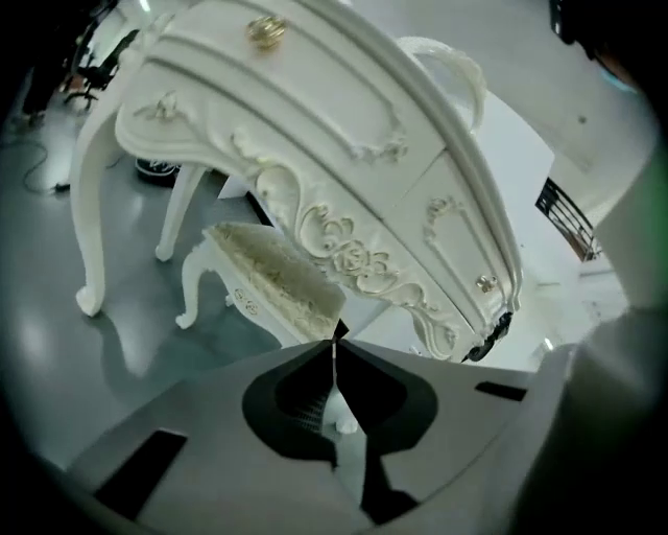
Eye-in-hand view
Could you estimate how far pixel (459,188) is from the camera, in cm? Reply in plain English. The camera sees pixel (459,188) at a depth of 14.9cm.
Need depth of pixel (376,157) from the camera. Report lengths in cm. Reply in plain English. The distance between the lens and pixel (376,157) is 12.7cm.
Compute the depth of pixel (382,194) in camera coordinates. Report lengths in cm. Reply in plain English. Seen from the camera, pixel (382,194) lies at a depth of 14.6cm.
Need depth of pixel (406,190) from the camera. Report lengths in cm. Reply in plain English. The distance between the lens and pixel (406,190) is 14.7cm.
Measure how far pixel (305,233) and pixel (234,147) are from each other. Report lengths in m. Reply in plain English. The 3D distance between pixel (305,233) and pixel (234,147) comes to 0.102m.
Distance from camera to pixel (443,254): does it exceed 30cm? no
